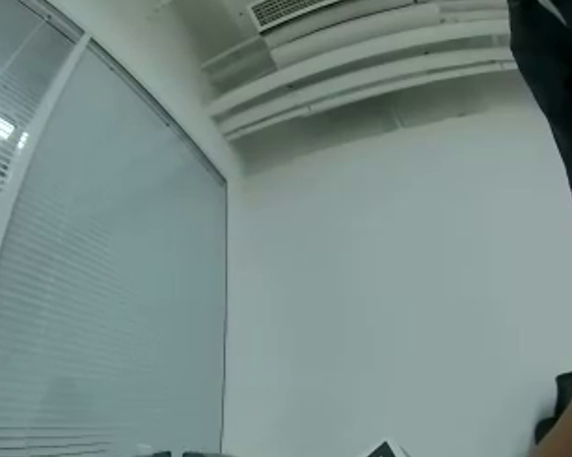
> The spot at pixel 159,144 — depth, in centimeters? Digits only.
113.0
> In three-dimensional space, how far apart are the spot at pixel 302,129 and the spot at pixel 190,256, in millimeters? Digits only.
1164
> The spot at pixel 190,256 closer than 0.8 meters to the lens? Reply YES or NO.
NO
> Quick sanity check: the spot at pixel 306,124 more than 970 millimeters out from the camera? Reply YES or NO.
YES
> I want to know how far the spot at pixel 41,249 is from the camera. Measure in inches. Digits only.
19.6
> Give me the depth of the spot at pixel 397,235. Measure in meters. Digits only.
1.431
